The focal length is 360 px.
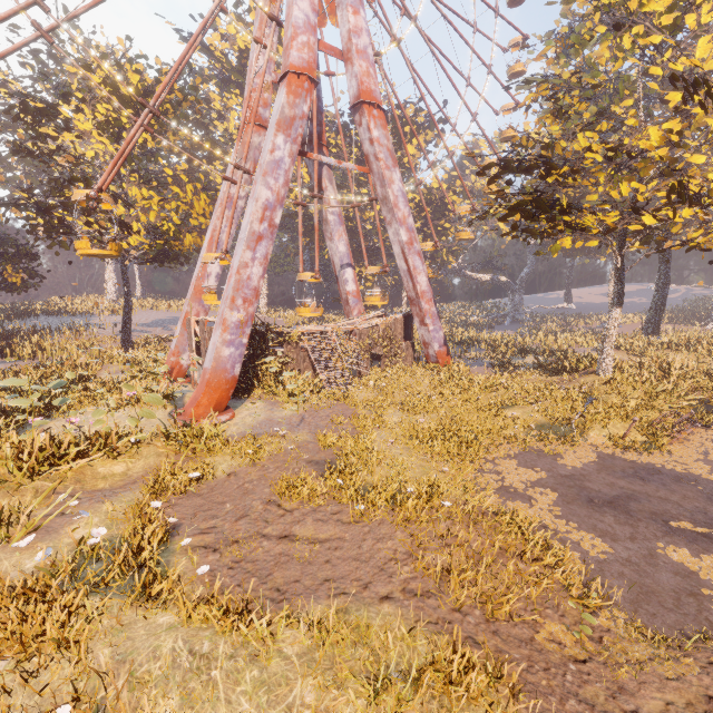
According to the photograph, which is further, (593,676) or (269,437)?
(269,437)

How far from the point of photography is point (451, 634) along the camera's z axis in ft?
17.1

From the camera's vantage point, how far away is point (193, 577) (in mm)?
5805

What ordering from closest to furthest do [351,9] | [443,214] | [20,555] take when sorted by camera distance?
1. [20,555]
2. [351,9]
3. [443,214]

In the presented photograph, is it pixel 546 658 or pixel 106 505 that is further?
pixel 106 505

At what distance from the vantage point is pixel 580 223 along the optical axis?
15172 mm

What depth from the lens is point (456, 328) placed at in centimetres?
5200

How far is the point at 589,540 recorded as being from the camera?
7.88m

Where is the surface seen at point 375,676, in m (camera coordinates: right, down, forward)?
(0.23, 3.78, 4.20)

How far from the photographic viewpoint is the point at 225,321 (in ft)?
49.6

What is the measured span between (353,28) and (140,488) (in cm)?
2325

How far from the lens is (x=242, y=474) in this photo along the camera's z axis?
32.3 ft

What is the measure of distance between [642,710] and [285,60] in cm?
2327

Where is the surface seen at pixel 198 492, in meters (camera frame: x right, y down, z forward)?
(-3.93, 3.41, 8.90)

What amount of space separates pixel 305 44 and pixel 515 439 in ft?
65.8

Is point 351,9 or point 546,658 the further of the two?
point 351,9

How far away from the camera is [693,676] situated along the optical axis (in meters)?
4.70

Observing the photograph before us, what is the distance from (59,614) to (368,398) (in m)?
14.3

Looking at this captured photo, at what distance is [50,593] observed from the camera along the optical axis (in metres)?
5.10

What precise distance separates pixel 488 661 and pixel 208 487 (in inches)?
283

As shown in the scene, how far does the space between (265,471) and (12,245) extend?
31640 millimetres

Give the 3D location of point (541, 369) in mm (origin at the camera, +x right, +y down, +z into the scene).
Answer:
(11983, 828, 23031)

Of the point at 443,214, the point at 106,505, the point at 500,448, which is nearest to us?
the point at 106,505
